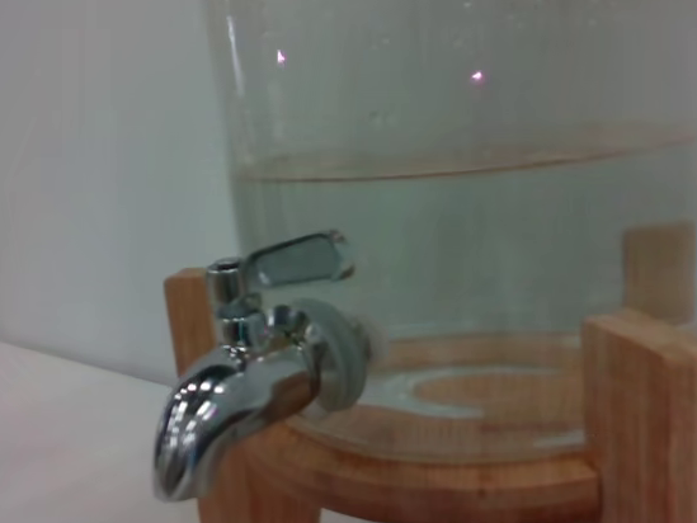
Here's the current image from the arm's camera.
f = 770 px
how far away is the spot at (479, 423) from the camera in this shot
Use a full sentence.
The spot at (479, 423) is at a depth of 8.3 in.

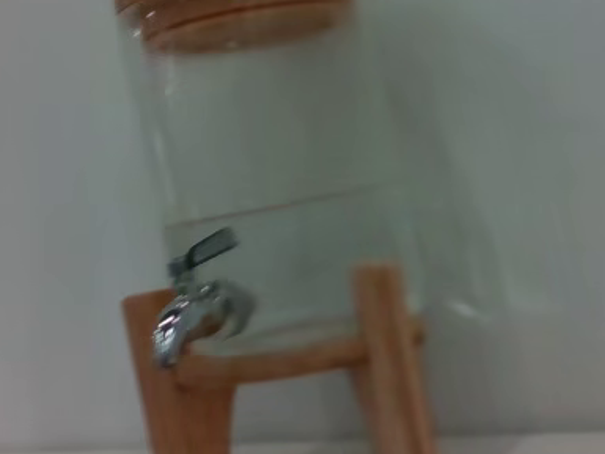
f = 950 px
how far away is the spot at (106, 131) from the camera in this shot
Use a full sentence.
The spot at (106, 131) is at a depth of 30.7 in.

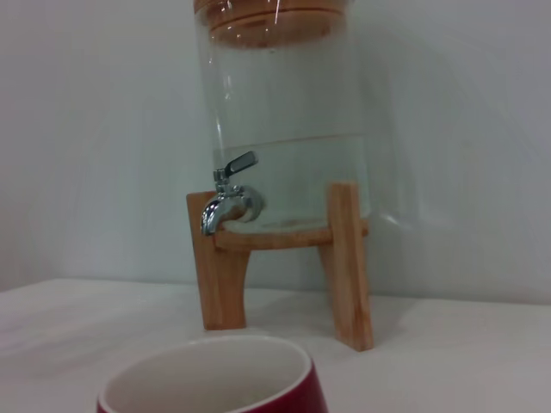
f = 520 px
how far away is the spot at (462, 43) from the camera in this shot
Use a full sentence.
The spot at (462, 43) is at a depth of 20.5 in.

